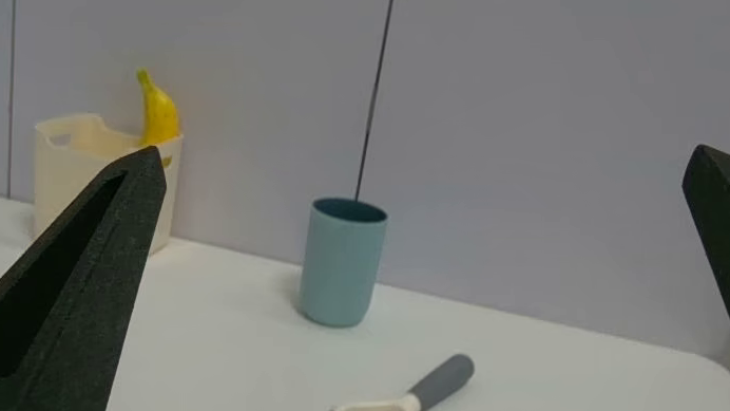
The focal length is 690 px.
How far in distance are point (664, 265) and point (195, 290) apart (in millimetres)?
461

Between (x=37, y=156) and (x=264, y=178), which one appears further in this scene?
(x=264, y=178)

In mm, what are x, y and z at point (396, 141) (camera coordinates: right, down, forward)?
(31, -65, 690)

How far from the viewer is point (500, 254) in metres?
0.708

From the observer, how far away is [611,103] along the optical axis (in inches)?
25.35

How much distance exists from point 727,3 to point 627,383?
35.1 cm

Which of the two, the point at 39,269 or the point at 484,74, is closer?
the point at 39,269

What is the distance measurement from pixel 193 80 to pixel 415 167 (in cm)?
24.8

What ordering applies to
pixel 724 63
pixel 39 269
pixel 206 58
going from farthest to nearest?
pixel 206 58 → pixel 724 63 → pixel 39 269

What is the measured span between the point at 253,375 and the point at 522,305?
315 millimetres

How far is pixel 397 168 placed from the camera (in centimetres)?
69.9

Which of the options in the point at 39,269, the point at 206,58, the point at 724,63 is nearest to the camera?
the point at 39,269

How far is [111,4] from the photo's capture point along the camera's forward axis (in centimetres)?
70.5

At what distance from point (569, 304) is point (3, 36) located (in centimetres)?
67.0

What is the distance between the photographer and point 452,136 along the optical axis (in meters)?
0.679

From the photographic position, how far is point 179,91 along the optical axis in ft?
2.355

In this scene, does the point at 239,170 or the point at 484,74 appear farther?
the point at 239,170

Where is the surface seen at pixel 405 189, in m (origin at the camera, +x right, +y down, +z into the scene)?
(0.041, -0.016, 0.704)

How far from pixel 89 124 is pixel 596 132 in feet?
1.715

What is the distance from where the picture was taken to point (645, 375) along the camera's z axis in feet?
2.113

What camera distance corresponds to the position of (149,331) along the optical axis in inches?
22.34

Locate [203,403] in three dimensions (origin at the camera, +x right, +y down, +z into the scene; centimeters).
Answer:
(-11.6, 14.1, 48.9)

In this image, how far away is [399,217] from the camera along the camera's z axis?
71.4 centimetres
